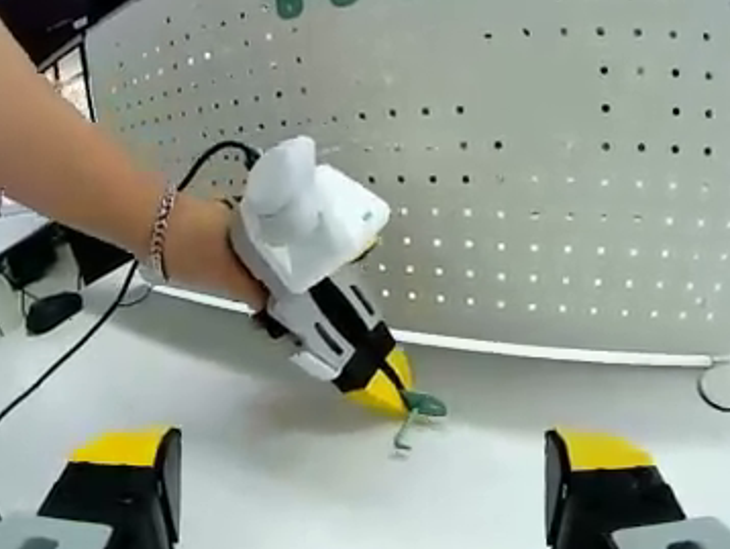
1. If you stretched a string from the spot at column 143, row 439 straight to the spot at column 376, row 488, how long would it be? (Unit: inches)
7.8 inches
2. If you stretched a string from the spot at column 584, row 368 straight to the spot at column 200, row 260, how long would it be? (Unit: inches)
12.0 inches
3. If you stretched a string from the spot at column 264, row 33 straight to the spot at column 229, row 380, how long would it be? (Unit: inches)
12.2 inches
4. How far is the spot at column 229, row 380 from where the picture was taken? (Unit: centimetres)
37.7 centimetres
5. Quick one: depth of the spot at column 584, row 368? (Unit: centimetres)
32.3 centimetres
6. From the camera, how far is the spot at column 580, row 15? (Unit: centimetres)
21.6 centimetres
